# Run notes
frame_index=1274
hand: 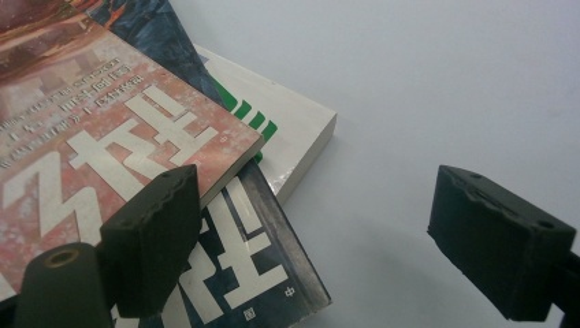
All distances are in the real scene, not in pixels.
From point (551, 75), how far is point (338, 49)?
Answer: I get 4.6 in.
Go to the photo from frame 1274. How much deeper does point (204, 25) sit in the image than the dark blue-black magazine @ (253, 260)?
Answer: 3.9 in more distance.
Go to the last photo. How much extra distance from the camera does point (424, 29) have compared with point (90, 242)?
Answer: Just about 4.0 in.
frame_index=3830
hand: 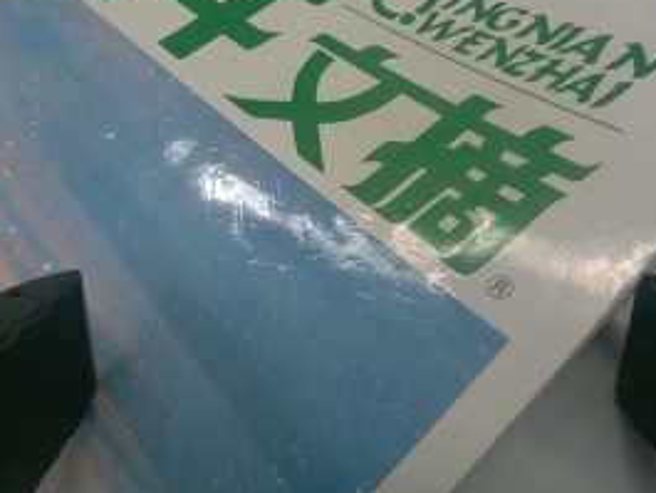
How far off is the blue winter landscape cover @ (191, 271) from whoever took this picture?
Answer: About 4.2 in from the camera.
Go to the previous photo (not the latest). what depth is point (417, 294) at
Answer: 4.4 in.
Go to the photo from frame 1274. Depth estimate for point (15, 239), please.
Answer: The depth is 3.3 in.
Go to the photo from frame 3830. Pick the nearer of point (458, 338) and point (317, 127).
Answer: That's point (458, 338).
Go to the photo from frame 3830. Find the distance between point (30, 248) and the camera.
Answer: Around 4.6 in.
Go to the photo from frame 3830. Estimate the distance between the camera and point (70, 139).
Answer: About 5.2 in.
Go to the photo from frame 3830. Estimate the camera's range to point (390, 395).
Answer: About 3.5 in.
